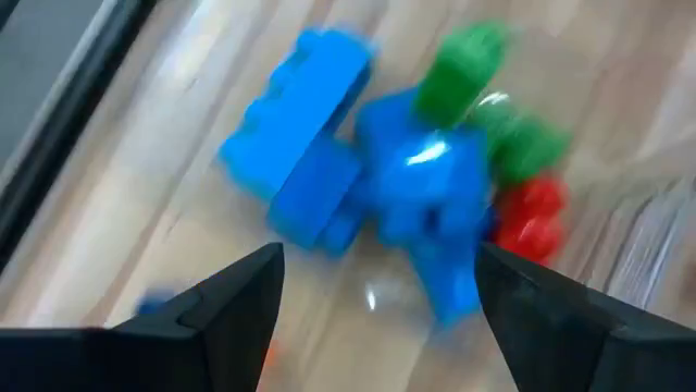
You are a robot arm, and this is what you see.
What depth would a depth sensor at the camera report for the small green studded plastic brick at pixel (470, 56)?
approx. 181 millimetres
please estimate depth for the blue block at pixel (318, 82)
approx. 240 millimetres
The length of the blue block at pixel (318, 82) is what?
approx. 126 millimetres
